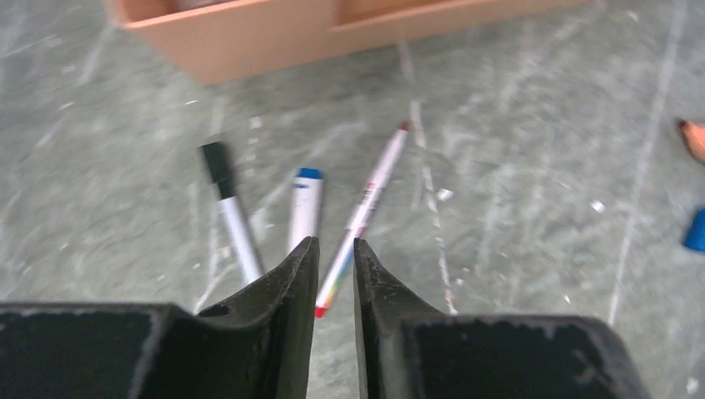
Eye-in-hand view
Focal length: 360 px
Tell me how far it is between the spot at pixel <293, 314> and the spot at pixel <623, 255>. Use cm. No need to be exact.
27

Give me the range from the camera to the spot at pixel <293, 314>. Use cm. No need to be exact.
8

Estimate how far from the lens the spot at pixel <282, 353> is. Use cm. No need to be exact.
6

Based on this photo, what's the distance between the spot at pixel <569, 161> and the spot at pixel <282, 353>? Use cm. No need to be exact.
25

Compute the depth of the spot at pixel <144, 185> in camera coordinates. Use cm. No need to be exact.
22

